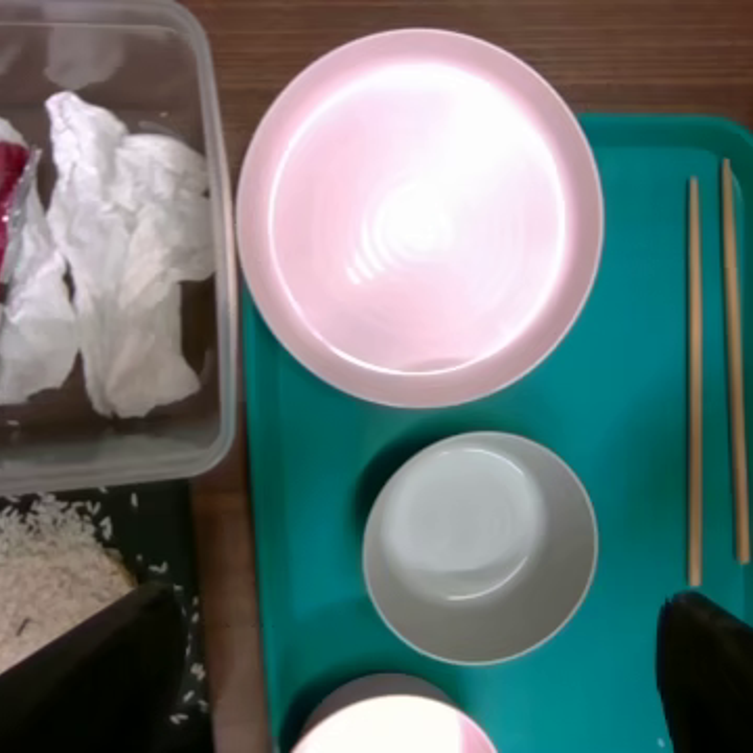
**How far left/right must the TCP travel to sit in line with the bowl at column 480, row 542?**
I'd say 32mm to the right.

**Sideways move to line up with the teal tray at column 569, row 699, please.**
Just about 88mm to the right.

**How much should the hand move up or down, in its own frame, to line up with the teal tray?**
Go 281mm down.

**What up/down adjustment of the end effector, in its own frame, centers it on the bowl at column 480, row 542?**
Shift 181mm down.

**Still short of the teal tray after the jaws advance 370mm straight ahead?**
no

